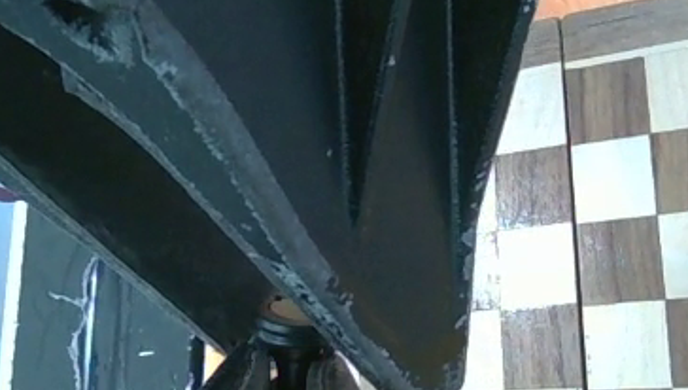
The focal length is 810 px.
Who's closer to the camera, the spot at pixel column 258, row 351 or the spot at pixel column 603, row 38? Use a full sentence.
Of the two, the spot at pixel column 258, row 351 and the spot at pixel column 603, row 38, the one nearest the camera is the spot at pixel column 258, row 351.

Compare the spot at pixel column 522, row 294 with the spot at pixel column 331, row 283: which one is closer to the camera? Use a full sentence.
Depth-wise, of the spot at pixel column 522, row 294 and the spot at pixel column 331, row 283, the nearer is the spot at pixel column 331, row 283.

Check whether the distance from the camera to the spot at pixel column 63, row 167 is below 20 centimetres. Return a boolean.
True

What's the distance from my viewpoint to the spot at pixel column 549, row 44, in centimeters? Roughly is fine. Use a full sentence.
The spot at pixel column 549, row 44 has a depth from the camera of 33 centimetres.

